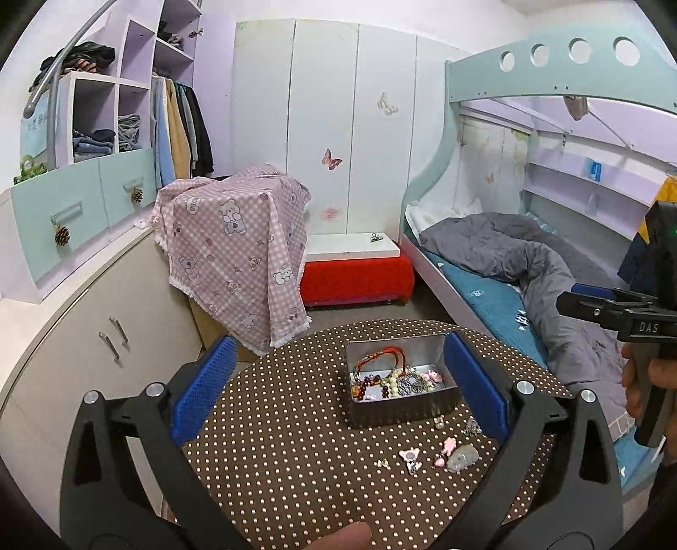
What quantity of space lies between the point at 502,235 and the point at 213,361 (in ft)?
5.17

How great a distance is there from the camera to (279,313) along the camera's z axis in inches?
37.35

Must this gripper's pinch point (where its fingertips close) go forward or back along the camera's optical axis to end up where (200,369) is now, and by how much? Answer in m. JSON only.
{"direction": "back", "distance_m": 0.051}

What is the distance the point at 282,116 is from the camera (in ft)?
4.48

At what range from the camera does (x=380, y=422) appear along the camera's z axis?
26.7 centimetres

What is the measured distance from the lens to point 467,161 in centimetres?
162.5

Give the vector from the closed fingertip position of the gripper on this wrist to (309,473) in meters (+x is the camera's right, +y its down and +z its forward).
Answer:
(-0.033, 0.197, 0.084)

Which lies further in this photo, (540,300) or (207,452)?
(540,300)

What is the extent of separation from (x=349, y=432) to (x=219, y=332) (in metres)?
1.00

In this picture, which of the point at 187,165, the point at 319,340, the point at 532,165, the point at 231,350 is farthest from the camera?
the point at 532,165

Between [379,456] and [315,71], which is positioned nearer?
[379,456]

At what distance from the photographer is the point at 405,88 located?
4.489ft

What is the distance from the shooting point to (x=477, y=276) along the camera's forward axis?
45.48 inches

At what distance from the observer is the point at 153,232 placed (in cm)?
77.0

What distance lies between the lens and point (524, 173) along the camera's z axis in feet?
5.58

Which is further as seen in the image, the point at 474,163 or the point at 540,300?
the point at 474,163

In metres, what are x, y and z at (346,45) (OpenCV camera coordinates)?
(0.042, -1.331, 1.198)

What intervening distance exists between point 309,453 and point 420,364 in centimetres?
20.4

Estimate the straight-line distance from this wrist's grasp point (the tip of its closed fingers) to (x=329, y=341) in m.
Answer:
0.30

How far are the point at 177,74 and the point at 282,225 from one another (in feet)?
4.01

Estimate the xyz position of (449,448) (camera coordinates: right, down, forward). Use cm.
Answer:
(12.9, 21.9, 22.8)

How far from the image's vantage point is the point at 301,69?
4.069 feet

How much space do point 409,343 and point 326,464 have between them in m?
0.19

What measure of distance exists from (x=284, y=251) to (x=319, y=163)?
83.3 centimetres

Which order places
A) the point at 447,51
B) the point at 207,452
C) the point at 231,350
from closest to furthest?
the point at 231,350
the point at 207,452
the point at 447,51

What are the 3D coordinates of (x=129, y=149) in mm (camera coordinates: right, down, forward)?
(-829, -441, 709)

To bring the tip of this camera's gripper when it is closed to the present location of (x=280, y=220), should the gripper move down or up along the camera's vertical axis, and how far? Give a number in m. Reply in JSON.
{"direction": "up", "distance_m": 0.187}
